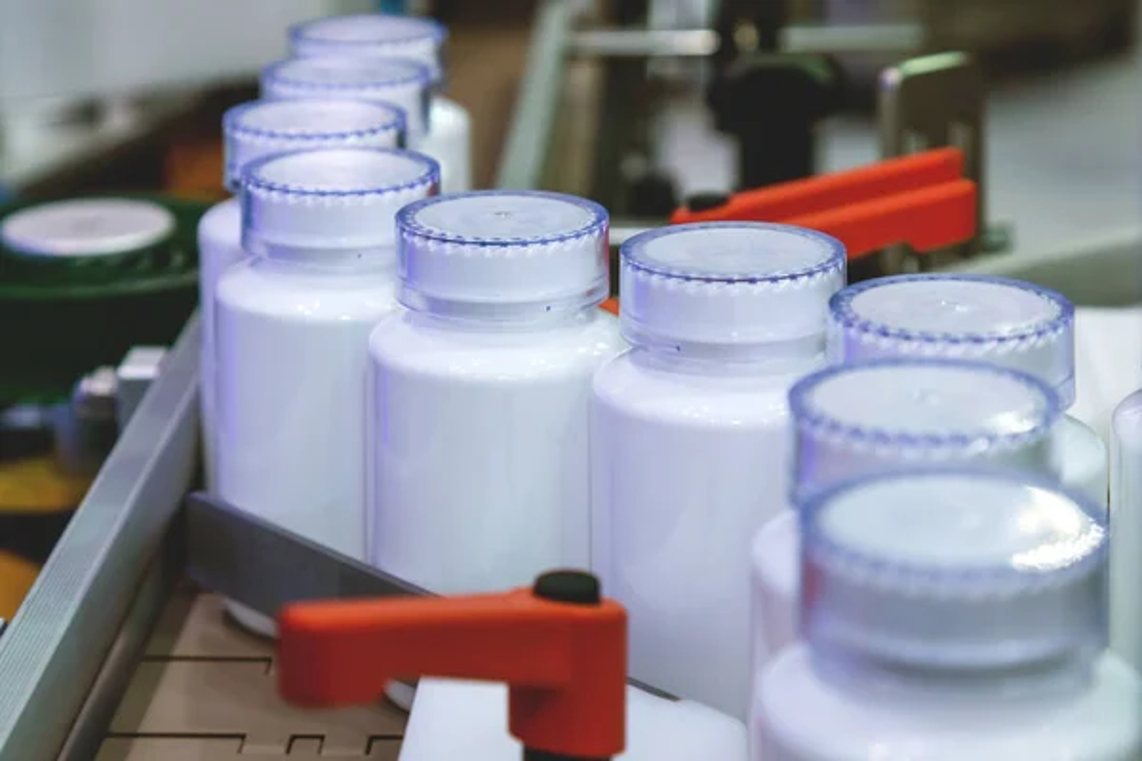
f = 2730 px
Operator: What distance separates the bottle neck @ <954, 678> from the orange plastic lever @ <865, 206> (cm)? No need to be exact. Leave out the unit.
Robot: 20
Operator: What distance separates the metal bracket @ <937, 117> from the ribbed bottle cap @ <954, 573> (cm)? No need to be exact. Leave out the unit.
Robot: 43
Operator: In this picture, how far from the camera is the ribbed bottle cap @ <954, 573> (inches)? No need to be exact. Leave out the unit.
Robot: 17
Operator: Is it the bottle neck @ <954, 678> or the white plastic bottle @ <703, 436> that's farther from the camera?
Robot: white plastic bottle
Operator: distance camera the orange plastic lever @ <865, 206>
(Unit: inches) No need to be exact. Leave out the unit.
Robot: 24
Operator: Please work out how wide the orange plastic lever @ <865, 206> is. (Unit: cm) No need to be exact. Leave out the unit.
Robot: 2
